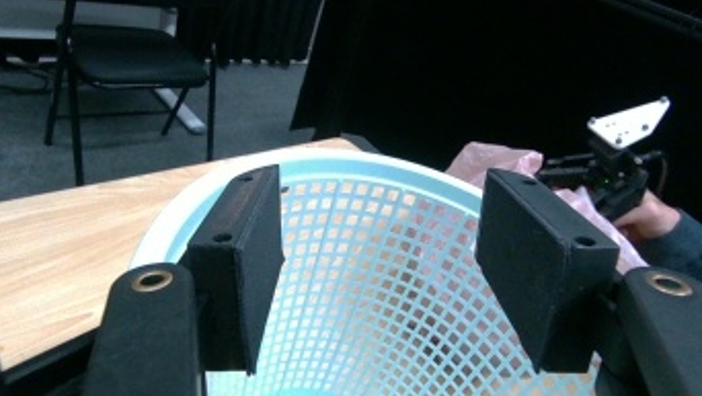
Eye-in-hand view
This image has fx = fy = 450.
Depth-wise, pixel (651, 62) exceeds pixel (52, 247) by 68 cm.
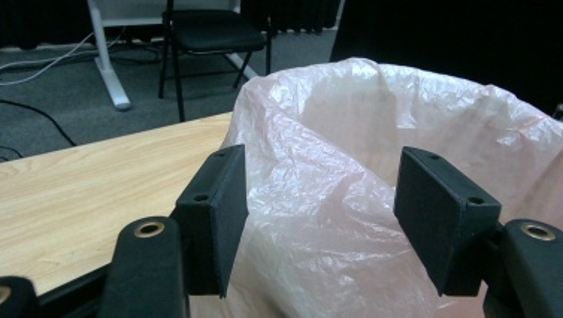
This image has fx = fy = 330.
Depth-wise, pixel (85, 41) exceeds pixel (78, 218) by 153 cm.
